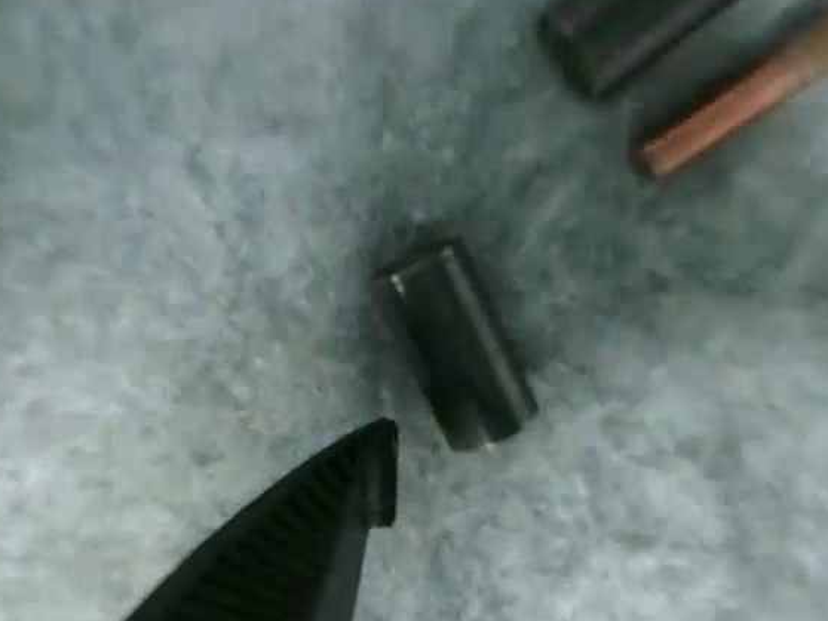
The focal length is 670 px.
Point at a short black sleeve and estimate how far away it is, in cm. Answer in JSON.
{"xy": [453, 343], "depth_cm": 11.3}
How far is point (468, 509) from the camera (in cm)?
13.0
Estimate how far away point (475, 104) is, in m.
0.12
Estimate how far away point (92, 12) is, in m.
0.11
